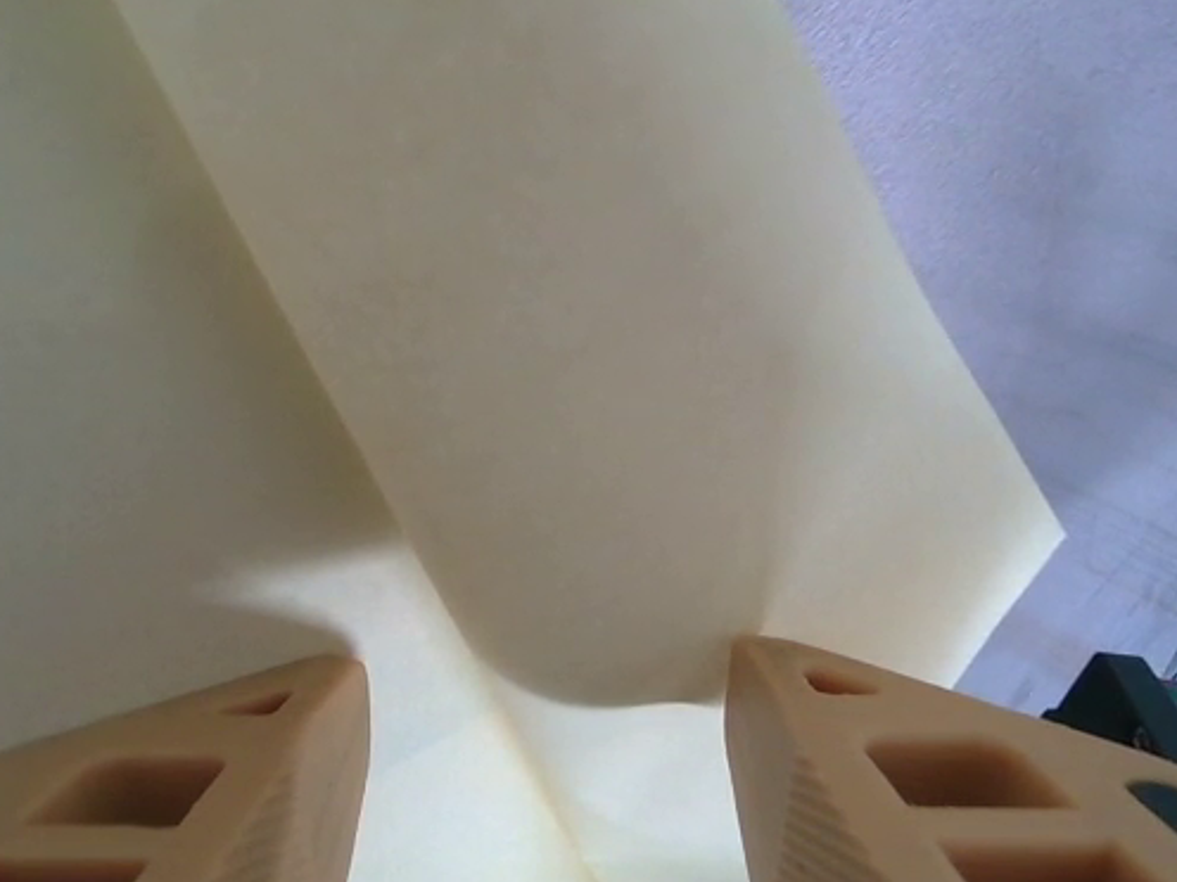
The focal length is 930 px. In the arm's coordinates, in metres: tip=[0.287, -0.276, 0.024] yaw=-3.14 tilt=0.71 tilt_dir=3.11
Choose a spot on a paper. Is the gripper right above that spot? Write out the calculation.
Paper: at (490, 257)
Where the gripper would land: (492, 643)
Offset right in the picture ≈ 0.001 m
Offset up in the picture ≈ 0.044 m
Picture right, in the arm's axes = (cos(yaw), sin(yaw)) = (cos(-3.14), sin(-3.14)) = (-1.000, -0.002)
Picture up, in the arm's axes = (-sin(yaw), cos(yaw)) = (0.002, -1.000)
Move = offset right · picture right + offset up · picture up = 0.001 · (-1.000, -0.002) + 0.044 · (0.002, -1.000) = (-0.001, -0.044) m
New position = tip + move = (0.287, -0.276) + (-0.001, -0.044) = (0.286, -0.320) m
Distance to move = √((-0.001)² + (-0.044)²) = 0.044 m
Lined up (within 0.02 m)? 0.044 ≥ 0.02, so no
